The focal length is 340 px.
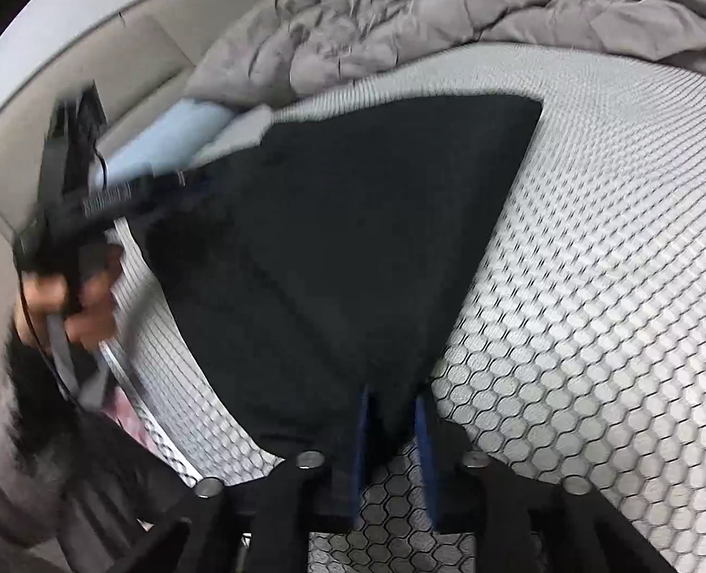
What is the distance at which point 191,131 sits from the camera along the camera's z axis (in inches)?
31.76

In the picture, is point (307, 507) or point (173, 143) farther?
point (173, 143)

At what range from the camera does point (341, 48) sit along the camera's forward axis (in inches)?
24.07

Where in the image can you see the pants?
(346, 244)

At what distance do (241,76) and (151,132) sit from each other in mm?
339

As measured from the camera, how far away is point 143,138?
825 mm

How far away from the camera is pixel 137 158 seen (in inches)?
30.41

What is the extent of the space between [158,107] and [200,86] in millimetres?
493

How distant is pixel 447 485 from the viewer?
0.071 meters

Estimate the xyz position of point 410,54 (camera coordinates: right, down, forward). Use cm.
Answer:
(9.8, -46.5, 54.4)

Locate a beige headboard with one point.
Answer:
(48, 77)

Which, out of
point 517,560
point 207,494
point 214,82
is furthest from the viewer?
point 214,82

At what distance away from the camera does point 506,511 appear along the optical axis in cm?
5.5

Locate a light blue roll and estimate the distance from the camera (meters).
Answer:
(169, 142), 0.787 meters

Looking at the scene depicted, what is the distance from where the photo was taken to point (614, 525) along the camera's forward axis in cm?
4.3

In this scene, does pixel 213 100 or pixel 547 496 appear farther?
pixel 213 100

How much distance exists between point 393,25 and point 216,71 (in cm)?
53.7

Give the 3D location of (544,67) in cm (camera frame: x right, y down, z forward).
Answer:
(25.2, -31.3, 33.6)

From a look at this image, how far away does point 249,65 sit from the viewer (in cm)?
74.2

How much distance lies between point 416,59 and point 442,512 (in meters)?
0.708
